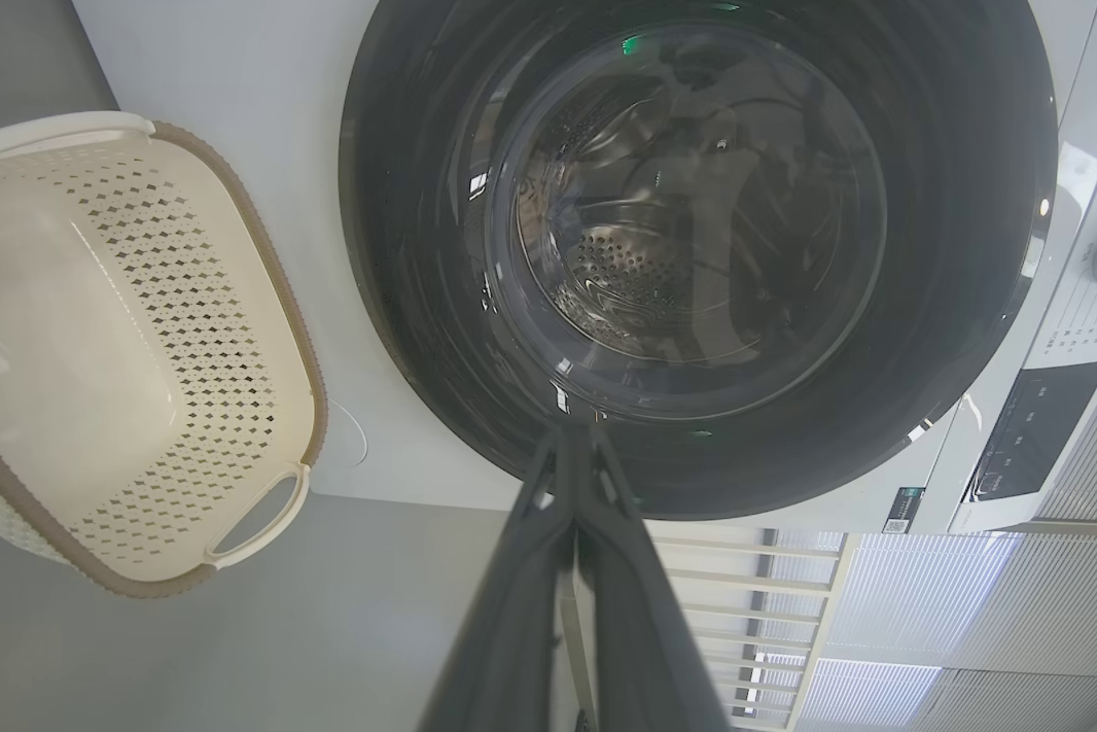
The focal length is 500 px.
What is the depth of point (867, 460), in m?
0.38
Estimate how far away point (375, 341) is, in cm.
44.6
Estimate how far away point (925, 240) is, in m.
0.31
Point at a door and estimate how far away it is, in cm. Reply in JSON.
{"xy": [424, 249], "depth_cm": 35.4}
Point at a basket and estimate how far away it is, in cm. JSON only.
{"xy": [187, 329], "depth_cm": 42.3}
